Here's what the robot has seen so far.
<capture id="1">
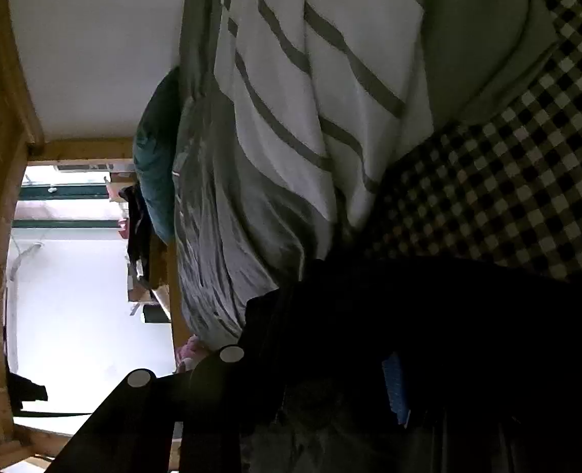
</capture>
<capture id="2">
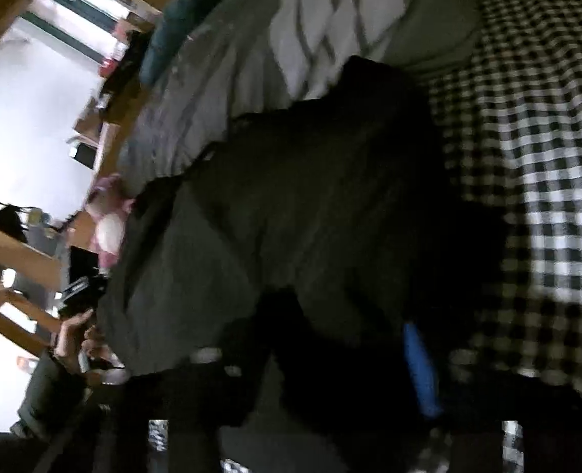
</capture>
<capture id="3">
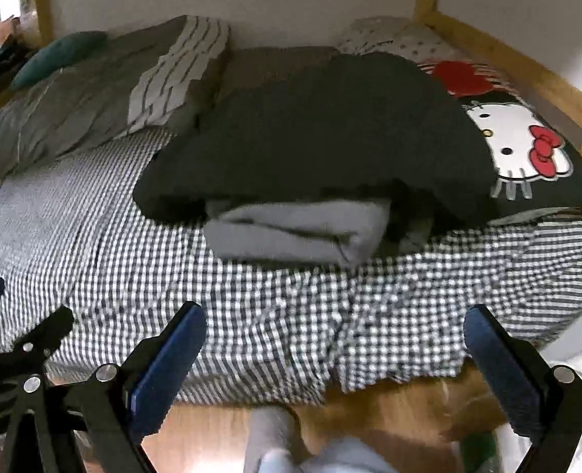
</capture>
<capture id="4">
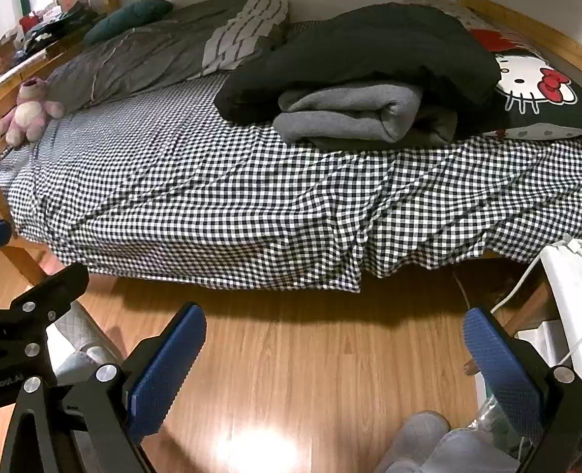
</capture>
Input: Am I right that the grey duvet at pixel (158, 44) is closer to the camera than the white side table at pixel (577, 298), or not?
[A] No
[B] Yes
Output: [A]
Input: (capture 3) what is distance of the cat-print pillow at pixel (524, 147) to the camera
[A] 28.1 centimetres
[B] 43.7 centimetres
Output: [B]
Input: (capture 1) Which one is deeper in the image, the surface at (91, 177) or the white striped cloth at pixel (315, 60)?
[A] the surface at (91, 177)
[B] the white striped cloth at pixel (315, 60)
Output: [A]
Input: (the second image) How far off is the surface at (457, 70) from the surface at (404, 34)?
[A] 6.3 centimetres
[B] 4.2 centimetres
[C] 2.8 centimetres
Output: [A]
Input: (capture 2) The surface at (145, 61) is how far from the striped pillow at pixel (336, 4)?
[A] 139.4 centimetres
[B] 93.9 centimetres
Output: [B]
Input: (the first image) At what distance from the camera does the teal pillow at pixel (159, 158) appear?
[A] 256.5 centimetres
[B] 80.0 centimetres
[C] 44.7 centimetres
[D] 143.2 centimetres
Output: [B]
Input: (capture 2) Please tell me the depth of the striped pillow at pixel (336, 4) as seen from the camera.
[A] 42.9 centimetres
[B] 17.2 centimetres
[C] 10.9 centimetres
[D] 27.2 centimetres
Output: [D]
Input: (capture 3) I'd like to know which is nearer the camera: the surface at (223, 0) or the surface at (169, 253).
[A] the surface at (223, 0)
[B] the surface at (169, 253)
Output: [B]
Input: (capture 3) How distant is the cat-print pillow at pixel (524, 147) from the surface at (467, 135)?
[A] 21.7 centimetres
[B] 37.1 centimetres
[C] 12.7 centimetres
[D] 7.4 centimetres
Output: [A]
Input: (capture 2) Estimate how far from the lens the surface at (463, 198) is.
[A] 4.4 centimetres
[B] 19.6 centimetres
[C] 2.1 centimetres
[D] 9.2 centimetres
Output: [B]
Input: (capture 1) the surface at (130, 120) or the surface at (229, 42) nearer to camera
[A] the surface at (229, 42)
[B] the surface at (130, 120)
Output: [A]
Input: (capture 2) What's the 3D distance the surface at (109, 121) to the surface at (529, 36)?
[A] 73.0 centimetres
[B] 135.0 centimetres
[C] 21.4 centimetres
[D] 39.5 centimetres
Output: [B]
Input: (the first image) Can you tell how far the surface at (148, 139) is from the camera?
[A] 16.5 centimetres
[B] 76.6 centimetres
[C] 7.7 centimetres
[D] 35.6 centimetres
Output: [B]
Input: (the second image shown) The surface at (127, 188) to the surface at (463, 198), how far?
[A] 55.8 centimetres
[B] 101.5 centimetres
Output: [B]
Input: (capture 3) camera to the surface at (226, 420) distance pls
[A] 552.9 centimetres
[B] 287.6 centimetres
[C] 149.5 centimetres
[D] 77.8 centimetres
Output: [D]
